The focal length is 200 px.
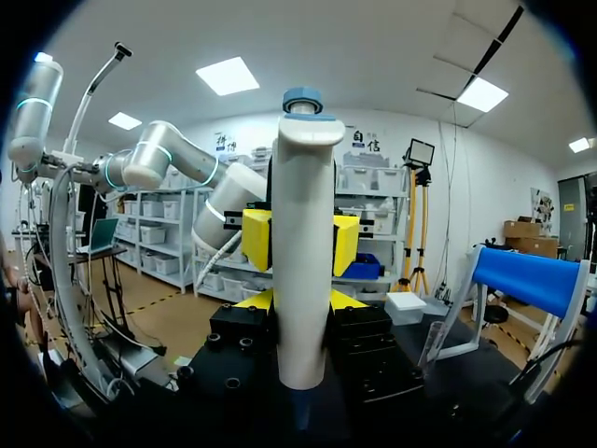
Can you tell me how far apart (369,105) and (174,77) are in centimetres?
253.4

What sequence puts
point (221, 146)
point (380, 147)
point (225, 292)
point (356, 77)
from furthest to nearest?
point (221, 146), point (380, 147), point (225, 292), point (356, 77)

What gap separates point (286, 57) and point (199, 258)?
2.42 metres

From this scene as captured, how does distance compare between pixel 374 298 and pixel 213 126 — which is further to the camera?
pixel 213 126

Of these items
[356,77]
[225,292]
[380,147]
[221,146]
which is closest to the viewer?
[356,77]

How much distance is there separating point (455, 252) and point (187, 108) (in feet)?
14.48

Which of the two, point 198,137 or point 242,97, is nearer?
point 242,97

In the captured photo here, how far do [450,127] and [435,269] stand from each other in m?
2.08

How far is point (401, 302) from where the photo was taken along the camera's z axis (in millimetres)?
510

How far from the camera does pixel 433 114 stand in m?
2.04

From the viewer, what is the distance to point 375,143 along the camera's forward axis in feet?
7.55

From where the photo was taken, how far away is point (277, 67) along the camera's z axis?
1.63 meters

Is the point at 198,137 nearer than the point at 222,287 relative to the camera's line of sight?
No

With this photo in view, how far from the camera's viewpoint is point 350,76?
169.3cm

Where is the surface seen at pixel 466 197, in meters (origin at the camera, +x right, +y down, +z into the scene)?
(2.323, -0.289, 2.055)

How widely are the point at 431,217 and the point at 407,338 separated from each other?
87.93 inches

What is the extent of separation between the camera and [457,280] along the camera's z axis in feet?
6.66

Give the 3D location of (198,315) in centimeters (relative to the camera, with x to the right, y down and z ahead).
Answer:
(-108.8, 102.2, 166.0)

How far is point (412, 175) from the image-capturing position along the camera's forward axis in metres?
1.59

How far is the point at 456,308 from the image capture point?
0.28 meters

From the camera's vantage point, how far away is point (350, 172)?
184.0 cm

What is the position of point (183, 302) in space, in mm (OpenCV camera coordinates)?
(-1414, 1008, 1866)

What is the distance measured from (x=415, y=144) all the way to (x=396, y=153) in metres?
0.86
